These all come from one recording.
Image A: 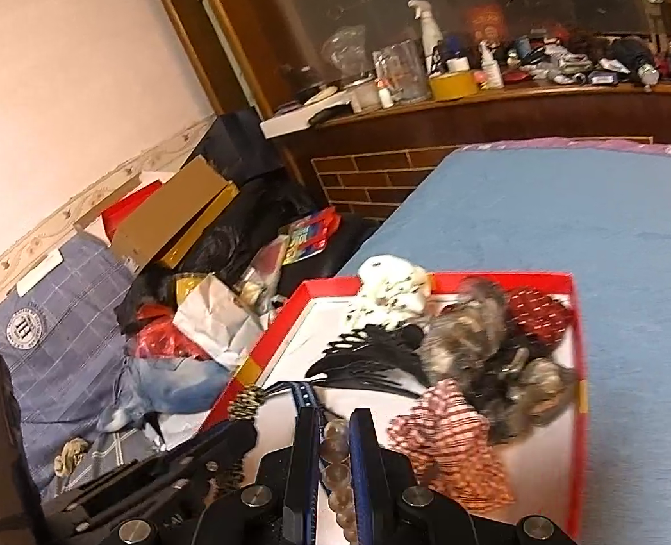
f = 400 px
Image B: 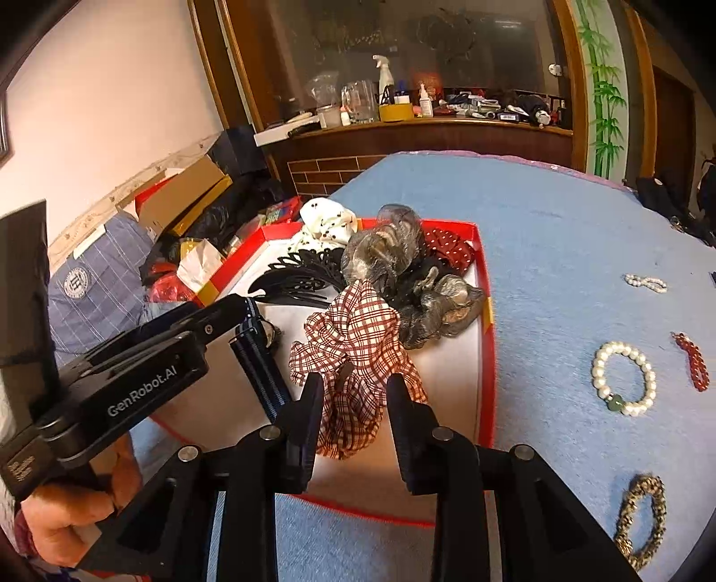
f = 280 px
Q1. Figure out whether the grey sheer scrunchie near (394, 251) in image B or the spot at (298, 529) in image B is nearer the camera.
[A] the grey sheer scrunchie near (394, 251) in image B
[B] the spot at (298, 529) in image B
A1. [B]

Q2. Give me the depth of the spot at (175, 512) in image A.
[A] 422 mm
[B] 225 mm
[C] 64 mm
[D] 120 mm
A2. [D]

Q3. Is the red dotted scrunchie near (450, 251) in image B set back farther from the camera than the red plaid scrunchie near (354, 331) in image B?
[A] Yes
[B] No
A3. [A]

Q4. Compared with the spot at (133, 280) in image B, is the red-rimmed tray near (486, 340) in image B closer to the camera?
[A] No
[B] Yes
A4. [B]

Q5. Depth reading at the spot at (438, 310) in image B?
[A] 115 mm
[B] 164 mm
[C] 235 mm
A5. [B]

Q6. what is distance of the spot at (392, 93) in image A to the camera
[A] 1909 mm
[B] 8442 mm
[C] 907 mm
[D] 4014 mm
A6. [C]

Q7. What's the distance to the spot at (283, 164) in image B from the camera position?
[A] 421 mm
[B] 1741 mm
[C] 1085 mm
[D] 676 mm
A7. [C]

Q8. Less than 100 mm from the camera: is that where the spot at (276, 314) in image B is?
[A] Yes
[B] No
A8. [B]

